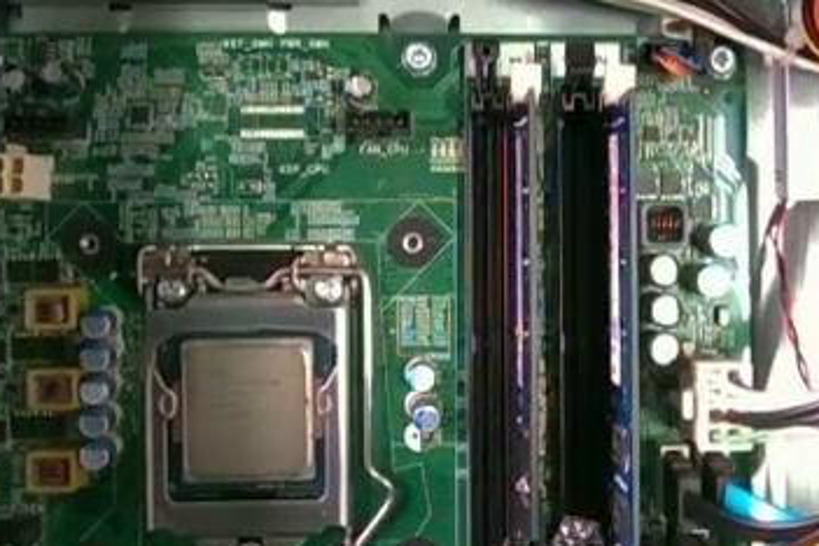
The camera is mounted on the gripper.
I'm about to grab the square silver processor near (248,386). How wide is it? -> The real-world width of the square silver processor near (248,386) is close to 2.9 cm.
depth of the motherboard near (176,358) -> The motherboard near (176,358) appears at a camera distance of 21.0 cm.
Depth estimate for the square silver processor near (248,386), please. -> The square silver processor near (248,386) is at a depth of 21.0 cm.
